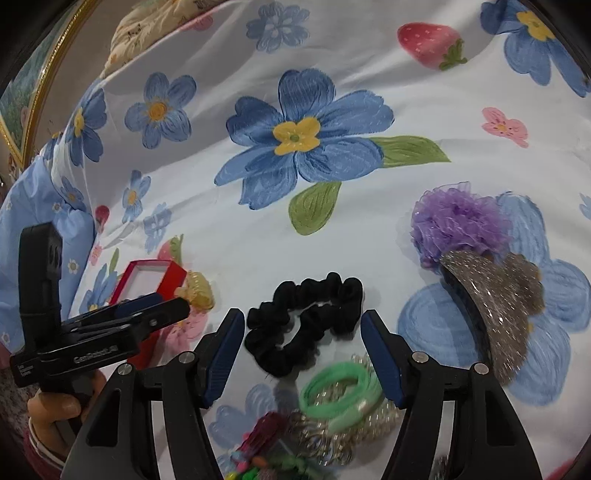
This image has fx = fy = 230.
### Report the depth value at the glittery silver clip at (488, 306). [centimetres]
9.1 centimeters

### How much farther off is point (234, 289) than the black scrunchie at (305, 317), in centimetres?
6.8 centimeters

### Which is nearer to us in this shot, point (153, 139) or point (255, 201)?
point (255, 201)

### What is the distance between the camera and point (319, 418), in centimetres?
10.9 centimeters

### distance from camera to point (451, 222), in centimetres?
13.2 centimeters

